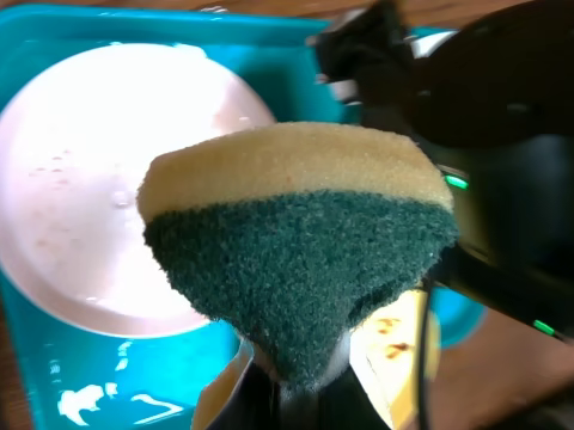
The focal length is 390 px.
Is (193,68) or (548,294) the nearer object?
(548,294)

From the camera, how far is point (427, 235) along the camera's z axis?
0.073m

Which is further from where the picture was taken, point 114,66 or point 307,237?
point 114,66

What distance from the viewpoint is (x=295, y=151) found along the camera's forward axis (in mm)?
69

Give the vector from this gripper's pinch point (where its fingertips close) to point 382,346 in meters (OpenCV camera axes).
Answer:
(0.084, 0.085, 0.253)

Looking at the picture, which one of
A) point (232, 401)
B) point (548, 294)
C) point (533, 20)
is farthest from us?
point (548, 294)

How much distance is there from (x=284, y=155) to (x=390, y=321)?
0.312m

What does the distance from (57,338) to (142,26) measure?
0.207m

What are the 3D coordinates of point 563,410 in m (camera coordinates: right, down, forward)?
(0.377, 0.266, 0.512)

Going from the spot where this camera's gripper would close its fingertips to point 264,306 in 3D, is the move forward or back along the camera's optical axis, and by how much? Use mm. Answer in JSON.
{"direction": "back", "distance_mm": 30}

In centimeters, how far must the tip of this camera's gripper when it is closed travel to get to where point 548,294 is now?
9.8

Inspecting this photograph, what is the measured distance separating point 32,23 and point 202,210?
0.726 feet

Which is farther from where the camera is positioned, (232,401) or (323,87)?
(323,87)

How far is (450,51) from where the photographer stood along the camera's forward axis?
0.370 feet

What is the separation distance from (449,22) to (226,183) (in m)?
0.342

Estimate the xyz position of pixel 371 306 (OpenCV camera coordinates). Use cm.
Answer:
(1.6, 1.7, 7.1)

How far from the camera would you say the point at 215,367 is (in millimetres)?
310

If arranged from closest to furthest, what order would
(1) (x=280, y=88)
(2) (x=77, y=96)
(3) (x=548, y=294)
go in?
(3) (x=548, y=294) → (2) (x=77, y=96) → (1) (x=280, y=88)

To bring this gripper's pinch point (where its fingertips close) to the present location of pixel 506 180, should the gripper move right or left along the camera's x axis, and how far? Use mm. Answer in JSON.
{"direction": "right", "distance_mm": 54}

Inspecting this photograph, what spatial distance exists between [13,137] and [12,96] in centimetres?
2.4

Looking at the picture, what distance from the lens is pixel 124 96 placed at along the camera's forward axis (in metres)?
0.243

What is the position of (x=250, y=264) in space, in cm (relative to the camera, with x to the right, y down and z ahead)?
(-0.6, 0.8, 6.3)

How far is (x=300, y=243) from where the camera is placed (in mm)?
64

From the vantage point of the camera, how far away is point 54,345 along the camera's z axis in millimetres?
258

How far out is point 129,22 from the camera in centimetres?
23.1

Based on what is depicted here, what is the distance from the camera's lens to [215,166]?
68 millimetres
